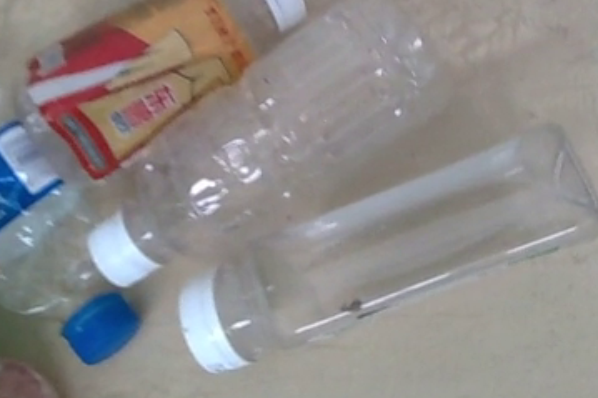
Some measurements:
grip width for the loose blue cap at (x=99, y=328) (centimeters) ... 3.1
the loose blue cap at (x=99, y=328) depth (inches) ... 11.3
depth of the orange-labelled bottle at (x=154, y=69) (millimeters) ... 274
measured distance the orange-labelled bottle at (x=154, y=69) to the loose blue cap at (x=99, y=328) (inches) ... 4.6
